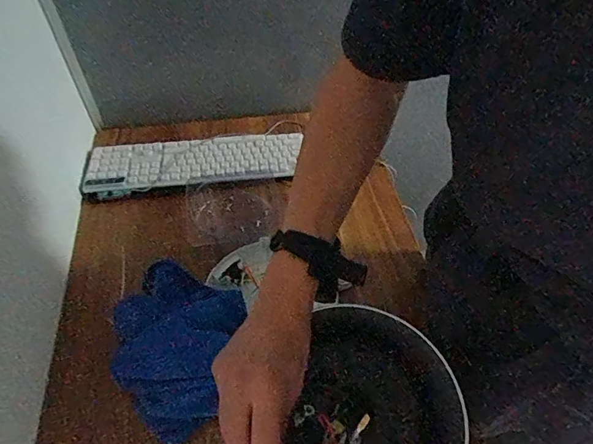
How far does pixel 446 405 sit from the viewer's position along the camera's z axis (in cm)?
40.6

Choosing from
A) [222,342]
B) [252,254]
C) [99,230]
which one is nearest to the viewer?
[222,342]

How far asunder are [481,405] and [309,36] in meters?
0.723

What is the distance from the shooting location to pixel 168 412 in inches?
22.48

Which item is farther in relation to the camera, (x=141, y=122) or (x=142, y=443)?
(x=141, y=122)

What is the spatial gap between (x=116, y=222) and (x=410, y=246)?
0.576m

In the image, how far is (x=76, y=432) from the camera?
537mm

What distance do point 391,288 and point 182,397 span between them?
0.343 meters

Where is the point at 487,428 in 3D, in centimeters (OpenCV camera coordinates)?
(17.6, 19.0, 38.5)

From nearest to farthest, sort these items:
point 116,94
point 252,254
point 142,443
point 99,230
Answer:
point 142,443, point 252,254, point 99,230, point 116,94

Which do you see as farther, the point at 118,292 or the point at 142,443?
the point at 118,292

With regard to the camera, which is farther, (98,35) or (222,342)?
(98,35)

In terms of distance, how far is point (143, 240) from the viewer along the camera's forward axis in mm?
749

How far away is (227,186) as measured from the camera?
2.702 ft

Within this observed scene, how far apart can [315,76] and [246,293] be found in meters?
0.565

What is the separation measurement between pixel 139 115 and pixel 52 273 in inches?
18.94

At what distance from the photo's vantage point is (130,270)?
2.265ft

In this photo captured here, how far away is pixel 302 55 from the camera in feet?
2.916

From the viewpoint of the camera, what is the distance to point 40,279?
107.2 cm

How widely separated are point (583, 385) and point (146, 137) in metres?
0.945

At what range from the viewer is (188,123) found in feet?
3.129

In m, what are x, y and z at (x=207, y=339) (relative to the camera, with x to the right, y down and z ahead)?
(-0.132, 0.175, 0.626)

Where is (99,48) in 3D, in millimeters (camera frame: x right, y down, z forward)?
(-368, -325, 783)
